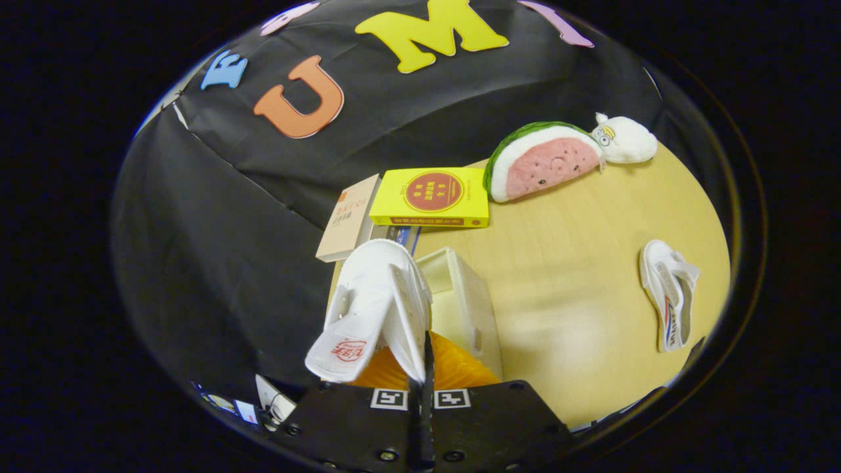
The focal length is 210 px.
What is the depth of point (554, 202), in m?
0.413
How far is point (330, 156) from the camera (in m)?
0.659
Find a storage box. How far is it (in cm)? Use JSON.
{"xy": [462, 311], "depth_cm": 22.6}
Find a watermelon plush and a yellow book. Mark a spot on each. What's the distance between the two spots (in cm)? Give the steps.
Watermelon plush: at (550, 152), depth ≈ 34.3 cm
Yellow book: at (428, 196), depth ≈ 47.7 cm
Gap in the image plane ≈ 26.6 cm
Depth gap = 47.7 - 34.3 = 13.4 cm
Straight-line distance = √(gap in the image plane² + depth gap²) = √(26.6² + 13.4²) = 29.8 cm
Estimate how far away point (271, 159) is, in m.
0.618
